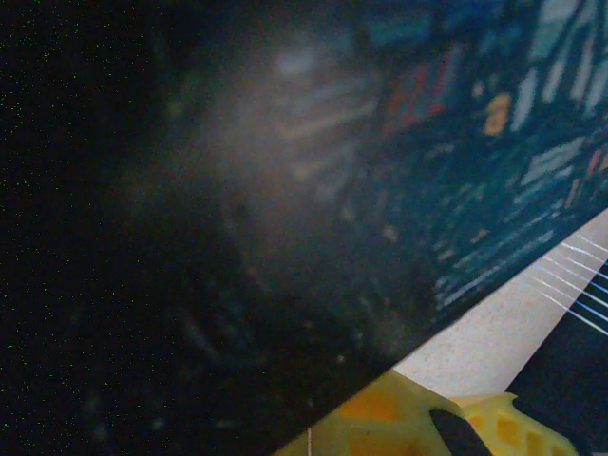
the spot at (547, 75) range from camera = 0.037 metres
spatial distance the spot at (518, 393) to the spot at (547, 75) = 0.726 metres
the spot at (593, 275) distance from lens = 0.529 metres
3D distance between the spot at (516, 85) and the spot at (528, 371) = 0.719 metres
